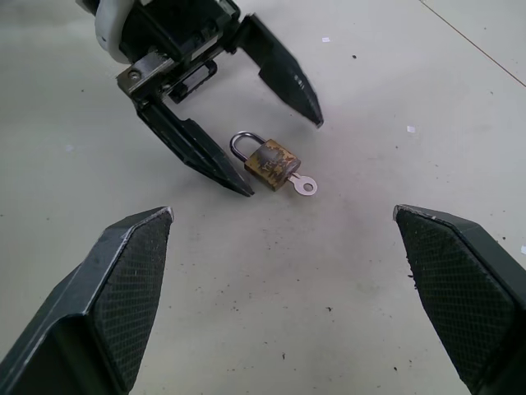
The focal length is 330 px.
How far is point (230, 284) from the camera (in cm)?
16.0
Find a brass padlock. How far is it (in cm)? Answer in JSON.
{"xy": [273, 164], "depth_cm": 18.4}
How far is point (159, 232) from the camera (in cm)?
9.1
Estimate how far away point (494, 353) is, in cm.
6.1
